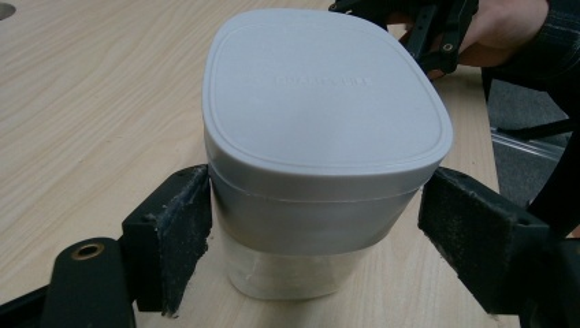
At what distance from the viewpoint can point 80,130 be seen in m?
0.219

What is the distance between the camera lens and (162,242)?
64 millimetres

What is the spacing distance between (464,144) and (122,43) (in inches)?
13.31

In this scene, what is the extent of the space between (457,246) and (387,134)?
0.037 meters

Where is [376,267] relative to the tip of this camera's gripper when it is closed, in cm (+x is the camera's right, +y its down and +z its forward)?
(4.2, 5.4, 6.2)

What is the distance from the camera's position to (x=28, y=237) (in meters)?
0.166

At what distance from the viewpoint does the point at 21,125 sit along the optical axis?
217 mm

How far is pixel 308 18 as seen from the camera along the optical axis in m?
0.105

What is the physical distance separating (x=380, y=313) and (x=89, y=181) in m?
0.196

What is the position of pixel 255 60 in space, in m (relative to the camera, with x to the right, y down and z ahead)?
(-0.010, -0.030, 0.085)

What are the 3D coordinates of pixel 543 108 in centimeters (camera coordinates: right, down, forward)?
(117.1, -25.6, 136.0)

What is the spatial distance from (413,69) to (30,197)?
0.223 meters

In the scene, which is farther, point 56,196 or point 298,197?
point 56,196

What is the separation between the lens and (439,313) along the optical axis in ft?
0.533

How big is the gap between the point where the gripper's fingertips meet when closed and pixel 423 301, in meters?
0.109

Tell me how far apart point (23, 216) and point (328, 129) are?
198mm

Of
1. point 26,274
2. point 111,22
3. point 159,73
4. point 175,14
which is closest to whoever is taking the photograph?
point 26,274

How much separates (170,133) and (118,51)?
0.427 feet

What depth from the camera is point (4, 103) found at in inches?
9.01

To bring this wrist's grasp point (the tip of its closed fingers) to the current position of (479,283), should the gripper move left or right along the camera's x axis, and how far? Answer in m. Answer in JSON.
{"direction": "right", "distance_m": 0.037}

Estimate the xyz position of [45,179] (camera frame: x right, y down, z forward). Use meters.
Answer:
(-0.158, 0.010, 0.190)

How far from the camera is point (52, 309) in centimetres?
4.8

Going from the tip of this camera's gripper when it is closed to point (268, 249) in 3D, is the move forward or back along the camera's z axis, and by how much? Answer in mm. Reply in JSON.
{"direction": "back", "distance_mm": 24}

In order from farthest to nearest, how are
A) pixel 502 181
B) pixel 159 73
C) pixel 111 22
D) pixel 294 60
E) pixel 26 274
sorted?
pixel 502 181 → pixel 111 22 → pixel 159 73 → pixel 26 274 → pixel 294 60

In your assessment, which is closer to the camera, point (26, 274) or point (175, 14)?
point (26, 274)

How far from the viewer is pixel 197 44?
0.308 metres

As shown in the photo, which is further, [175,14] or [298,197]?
[175,14]
